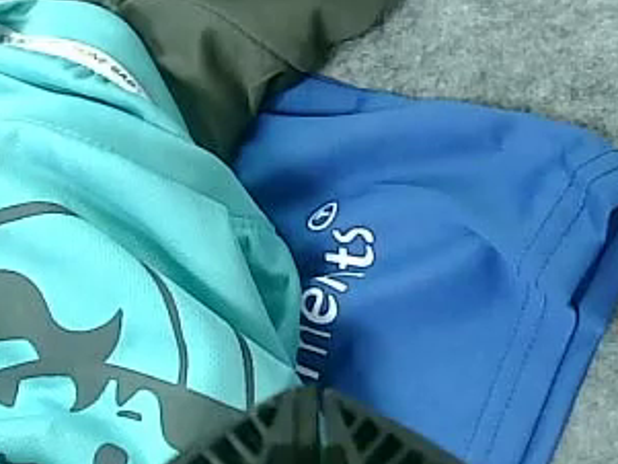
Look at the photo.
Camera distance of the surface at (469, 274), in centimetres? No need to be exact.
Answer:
Its depth is about 29cm.
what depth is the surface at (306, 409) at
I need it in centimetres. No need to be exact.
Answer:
Maybe 13cm.
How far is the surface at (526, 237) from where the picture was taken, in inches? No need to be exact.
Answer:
It's about 11in away.
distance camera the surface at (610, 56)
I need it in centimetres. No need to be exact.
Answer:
Roughly 31cm from the viewpoint.
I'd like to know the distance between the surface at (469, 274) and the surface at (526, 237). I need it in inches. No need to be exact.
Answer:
1in
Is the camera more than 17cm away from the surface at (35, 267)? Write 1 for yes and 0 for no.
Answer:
1
